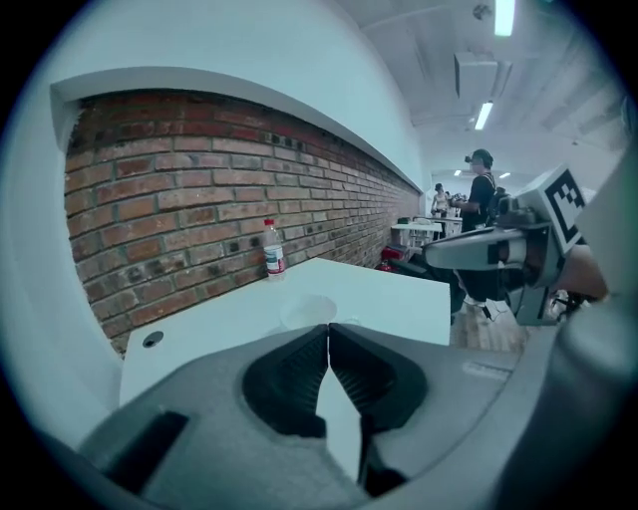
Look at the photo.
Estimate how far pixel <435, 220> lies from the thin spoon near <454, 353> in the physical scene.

Not visible.

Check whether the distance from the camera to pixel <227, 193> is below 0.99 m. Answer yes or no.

Yes.

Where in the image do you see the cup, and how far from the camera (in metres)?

<309, 311>, 0.28 m

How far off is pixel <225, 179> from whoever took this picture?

0.42 m.

